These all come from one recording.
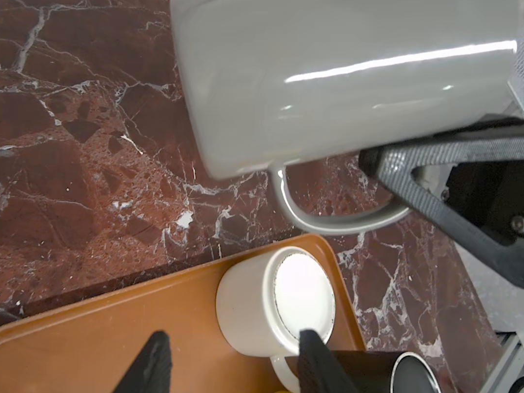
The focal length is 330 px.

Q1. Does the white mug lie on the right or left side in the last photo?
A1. right

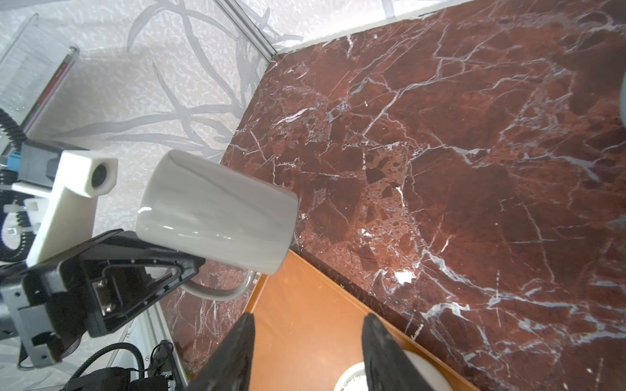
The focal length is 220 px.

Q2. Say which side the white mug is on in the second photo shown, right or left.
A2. left

